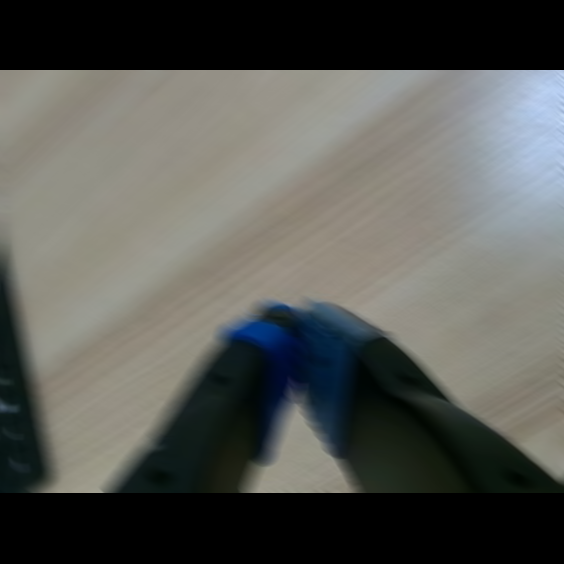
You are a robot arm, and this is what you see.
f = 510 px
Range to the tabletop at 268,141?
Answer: ~29.1 cm
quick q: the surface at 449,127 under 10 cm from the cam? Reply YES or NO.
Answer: NO
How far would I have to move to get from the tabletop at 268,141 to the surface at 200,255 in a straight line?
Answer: ~7.6 cm
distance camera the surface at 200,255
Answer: ~28.8 cm
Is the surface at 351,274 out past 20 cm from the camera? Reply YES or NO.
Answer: YES
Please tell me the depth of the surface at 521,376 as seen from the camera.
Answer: ~20.5 cm
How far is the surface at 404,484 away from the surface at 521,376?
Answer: ~14.2 cm
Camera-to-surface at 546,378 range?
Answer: ~20.1 cm
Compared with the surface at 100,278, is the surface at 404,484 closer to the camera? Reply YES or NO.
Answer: YES
